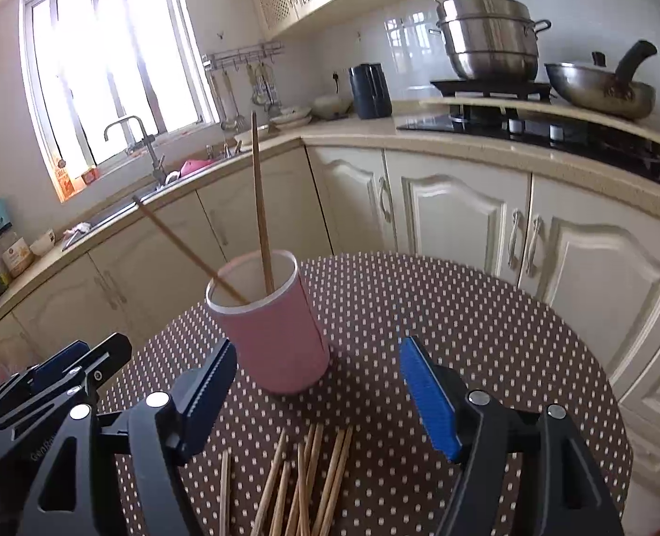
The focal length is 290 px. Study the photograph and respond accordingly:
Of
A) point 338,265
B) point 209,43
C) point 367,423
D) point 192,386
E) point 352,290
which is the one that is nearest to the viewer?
point 192,386

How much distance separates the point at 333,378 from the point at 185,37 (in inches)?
68.27

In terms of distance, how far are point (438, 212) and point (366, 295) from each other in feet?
1.488

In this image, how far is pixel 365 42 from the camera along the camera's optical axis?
3.780ft

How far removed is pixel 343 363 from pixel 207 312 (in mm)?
226

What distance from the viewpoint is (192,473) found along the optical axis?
193mm

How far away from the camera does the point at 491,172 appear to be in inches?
20.04

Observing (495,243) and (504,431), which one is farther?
(495,243)

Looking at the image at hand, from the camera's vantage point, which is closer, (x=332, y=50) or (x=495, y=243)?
(x=495, y=243)

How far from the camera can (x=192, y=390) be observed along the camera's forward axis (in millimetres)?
79

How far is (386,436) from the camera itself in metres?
0.202

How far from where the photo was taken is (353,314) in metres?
0.329

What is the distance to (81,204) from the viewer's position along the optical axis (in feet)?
3.341

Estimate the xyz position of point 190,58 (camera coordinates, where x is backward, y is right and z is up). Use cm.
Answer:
(-111.8, -73.8, 112.5)

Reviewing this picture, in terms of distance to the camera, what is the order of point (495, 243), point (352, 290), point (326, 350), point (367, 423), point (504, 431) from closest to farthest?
1. point (504, 431)
2. point (367, 423)
3. point (326, 350)
4. point (352, 290)
5. point (495, 243)

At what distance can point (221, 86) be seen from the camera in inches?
48.58

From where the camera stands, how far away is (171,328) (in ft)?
1.229

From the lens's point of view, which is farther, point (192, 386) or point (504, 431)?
point (192, 386)

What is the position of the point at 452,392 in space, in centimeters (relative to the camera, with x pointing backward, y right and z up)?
(-7.9, 3.8, -3.8)

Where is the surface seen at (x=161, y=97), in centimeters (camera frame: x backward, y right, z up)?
(-115.2, -89.0, 90.8)

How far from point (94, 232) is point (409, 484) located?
3.370 feet

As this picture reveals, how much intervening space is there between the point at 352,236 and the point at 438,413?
1.045 m

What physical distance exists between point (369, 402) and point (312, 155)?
963mm
